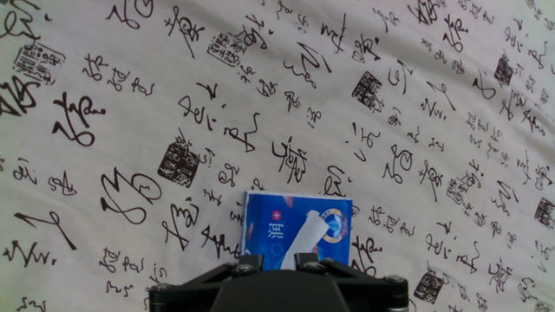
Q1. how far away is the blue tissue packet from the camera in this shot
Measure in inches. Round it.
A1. 13

